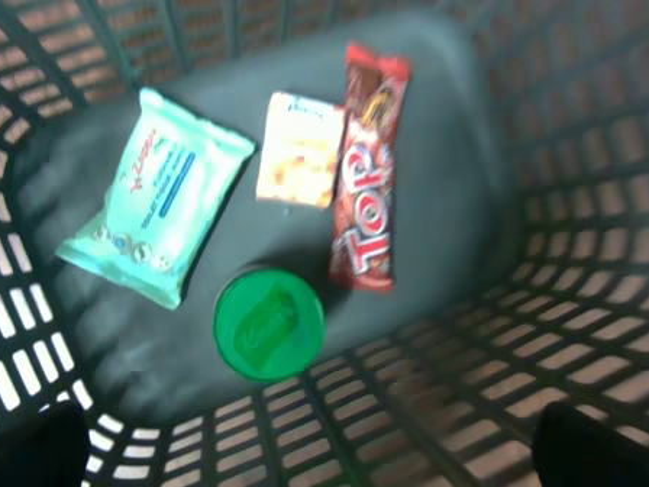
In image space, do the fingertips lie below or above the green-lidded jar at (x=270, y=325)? In the image, the fingertips are below the green-lidded jar at (x=270, y=325).
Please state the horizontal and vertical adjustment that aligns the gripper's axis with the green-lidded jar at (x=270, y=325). Go 2.1 centimetres left and 7.9 centimetres down.
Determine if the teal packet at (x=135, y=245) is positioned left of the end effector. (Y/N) Y.
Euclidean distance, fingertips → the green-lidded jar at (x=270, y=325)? approx 17.6 centimetres
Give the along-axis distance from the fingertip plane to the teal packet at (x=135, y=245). I'd say 21.6 centimetres.
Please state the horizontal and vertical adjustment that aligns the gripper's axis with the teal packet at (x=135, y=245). You'd move 11.5 centimetres left and 5.7 centimetres down.
